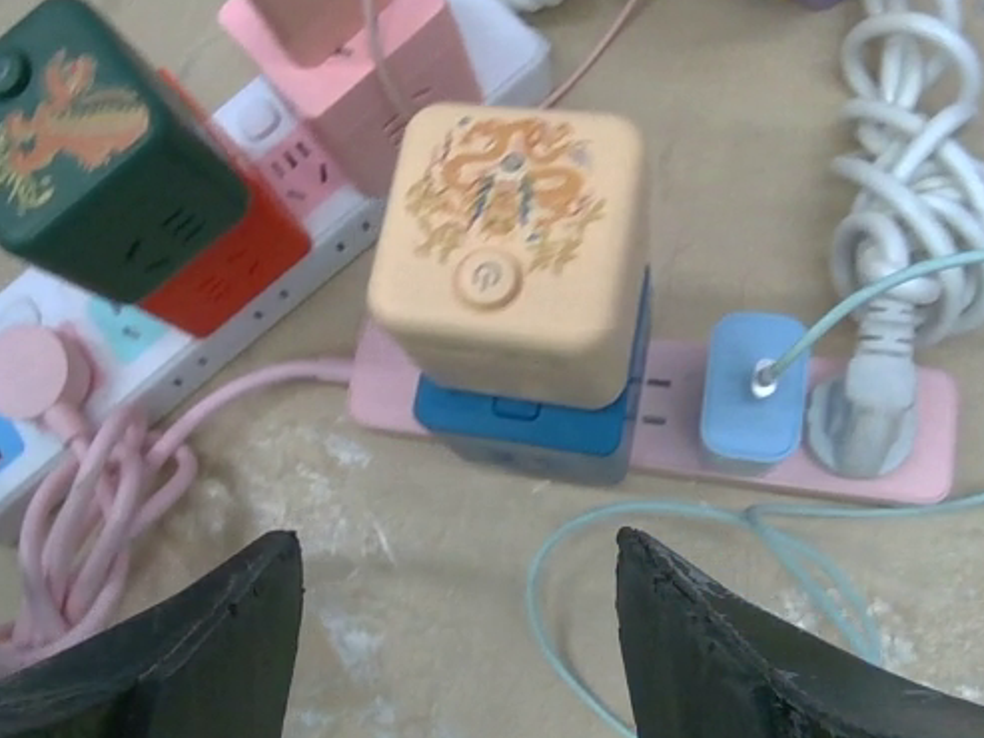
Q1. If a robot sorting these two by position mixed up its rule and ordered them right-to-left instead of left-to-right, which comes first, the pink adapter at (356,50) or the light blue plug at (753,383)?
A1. the light blue plug

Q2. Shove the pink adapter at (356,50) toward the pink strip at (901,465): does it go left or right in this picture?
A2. right

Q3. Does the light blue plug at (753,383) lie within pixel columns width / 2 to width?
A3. yes

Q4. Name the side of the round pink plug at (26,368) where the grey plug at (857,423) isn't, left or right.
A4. left

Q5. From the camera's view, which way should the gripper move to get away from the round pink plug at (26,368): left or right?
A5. right

